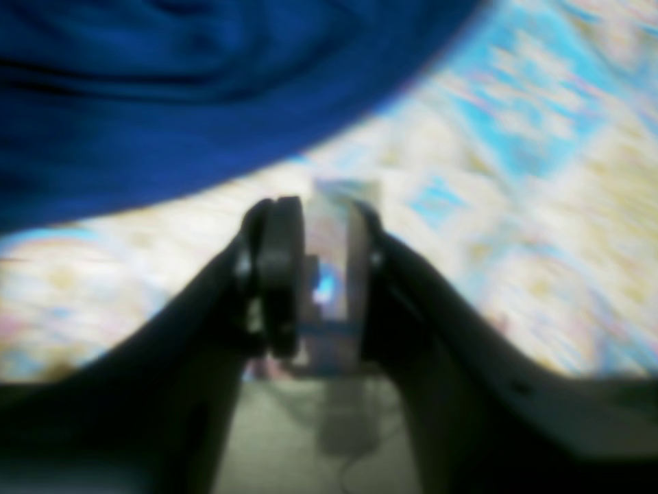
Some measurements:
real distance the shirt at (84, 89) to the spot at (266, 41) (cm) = 9
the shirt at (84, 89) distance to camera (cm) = 17
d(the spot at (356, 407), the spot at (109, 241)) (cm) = 15
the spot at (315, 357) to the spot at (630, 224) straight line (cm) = 21
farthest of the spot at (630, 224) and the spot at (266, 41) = spot at (630, 224)
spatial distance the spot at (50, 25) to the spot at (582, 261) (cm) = 31
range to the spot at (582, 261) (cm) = 23
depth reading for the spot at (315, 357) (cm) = 19
